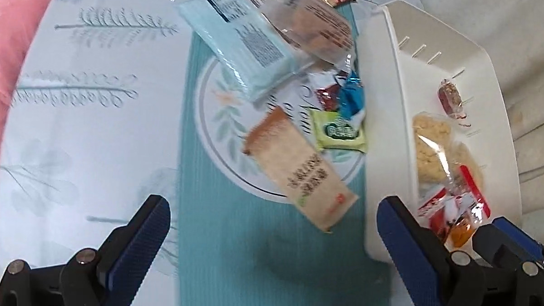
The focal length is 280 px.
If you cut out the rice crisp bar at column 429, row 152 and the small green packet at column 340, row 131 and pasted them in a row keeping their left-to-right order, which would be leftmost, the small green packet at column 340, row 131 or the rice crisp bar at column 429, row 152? The small green packet.
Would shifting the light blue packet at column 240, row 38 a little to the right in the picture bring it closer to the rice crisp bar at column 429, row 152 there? Yes.
